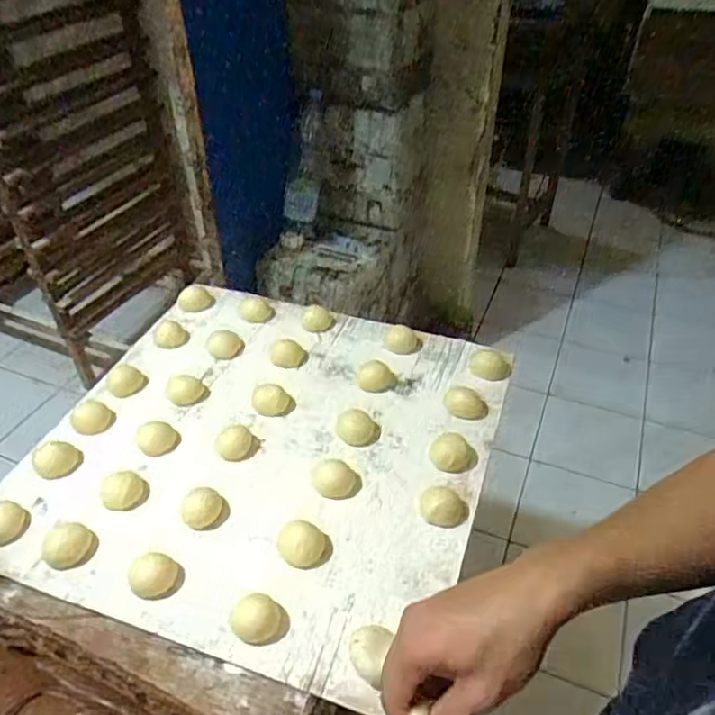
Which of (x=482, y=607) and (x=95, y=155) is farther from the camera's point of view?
(x=95, y=155)

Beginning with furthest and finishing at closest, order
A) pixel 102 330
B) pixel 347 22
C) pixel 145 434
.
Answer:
1. pixel 102 330
2. pixel 347 22
3. pixel 145 434

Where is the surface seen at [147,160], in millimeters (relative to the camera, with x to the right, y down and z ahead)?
(-770, -721, 2275)

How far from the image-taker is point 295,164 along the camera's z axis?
5.445ft

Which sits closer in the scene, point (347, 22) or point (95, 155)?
point (347, 22)

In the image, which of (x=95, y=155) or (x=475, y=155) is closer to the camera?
(x=475, y=155)

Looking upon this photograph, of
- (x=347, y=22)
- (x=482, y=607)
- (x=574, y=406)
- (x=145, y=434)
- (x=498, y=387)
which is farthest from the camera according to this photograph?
(x=574, y=406)

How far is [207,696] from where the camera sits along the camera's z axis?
1.994 feet

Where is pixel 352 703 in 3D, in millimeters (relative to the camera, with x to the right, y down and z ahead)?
(-5, 333, 596)

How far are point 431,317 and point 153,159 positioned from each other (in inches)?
48.14

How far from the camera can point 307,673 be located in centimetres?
62.2

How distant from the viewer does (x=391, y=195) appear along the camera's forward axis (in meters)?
1.741

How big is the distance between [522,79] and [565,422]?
1.156m

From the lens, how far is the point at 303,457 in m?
0.832

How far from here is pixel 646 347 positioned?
2.498m

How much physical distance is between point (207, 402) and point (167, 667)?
374 millimetres

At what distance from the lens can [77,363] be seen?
2218mm

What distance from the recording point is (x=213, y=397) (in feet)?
3.005

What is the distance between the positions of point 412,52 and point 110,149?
47.00 inches

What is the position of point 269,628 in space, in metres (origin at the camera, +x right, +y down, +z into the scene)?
(-0.091, 0.280, 0.642)

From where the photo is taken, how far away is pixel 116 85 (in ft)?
6.460

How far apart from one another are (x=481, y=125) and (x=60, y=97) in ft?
4.303

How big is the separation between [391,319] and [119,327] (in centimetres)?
109.9
